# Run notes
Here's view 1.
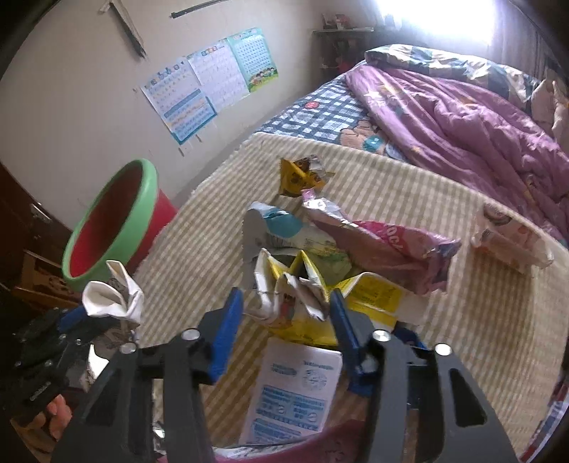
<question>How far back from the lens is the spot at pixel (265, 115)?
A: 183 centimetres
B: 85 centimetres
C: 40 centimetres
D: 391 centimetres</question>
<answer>A</answer>
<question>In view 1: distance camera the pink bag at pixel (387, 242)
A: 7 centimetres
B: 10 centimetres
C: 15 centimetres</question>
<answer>C</answer>
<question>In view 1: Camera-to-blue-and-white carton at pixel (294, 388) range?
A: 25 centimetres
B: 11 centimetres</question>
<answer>B</answer>
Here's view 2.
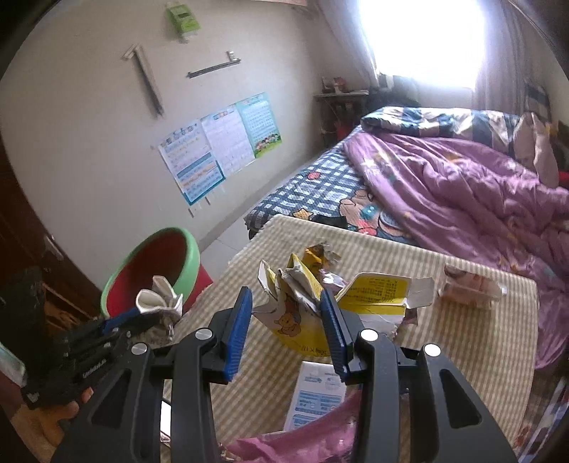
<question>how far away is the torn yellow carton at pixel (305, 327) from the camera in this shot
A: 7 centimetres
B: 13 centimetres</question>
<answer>B</answer>
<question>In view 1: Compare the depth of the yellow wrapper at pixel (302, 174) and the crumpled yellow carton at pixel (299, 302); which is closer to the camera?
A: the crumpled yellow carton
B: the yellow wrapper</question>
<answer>A</answer>
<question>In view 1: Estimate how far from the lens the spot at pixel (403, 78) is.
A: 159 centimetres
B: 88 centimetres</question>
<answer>B</answer>
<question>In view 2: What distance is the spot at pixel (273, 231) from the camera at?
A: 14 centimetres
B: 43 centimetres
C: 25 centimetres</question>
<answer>B</answer>
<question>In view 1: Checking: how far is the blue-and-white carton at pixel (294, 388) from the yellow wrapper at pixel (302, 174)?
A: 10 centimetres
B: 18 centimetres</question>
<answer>B</answer>
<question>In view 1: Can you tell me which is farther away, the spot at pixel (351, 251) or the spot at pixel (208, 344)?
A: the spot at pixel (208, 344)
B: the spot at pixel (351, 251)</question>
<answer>B</answer>
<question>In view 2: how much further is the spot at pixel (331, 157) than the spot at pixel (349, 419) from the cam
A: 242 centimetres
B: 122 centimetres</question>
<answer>B</answer>
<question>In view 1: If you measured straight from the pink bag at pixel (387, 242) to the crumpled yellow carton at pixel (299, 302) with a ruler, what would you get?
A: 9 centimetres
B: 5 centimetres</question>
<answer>A</answer>
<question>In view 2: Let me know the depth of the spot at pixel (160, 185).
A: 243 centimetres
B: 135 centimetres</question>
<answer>B</answer>
